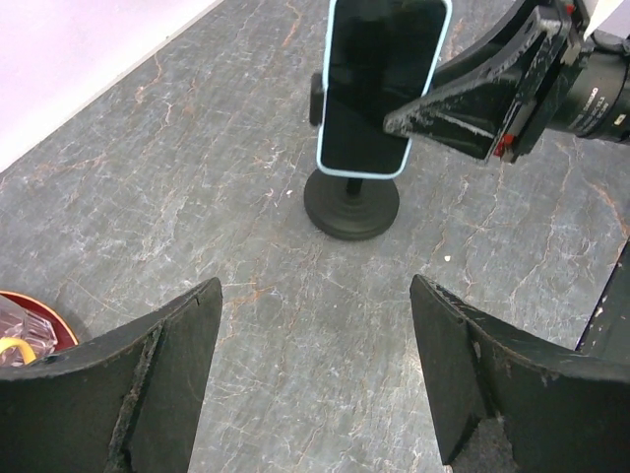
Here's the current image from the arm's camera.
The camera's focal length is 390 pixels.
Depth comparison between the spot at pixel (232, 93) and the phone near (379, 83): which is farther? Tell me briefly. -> the spot at pixel (232, 93)
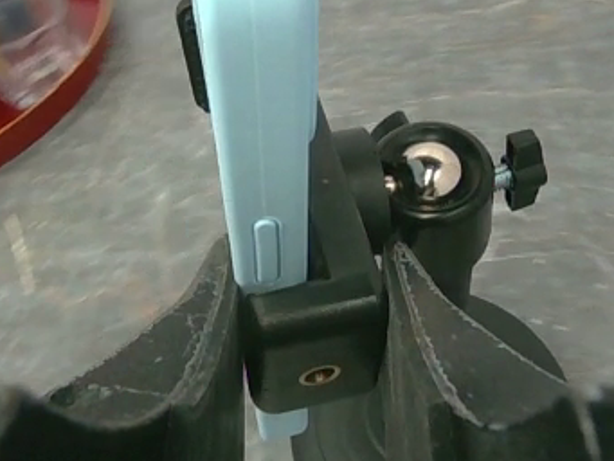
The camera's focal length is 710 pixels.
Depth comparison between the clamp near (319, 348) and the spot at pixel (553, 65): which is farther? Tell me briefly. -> the spot at pixel (553, 65)
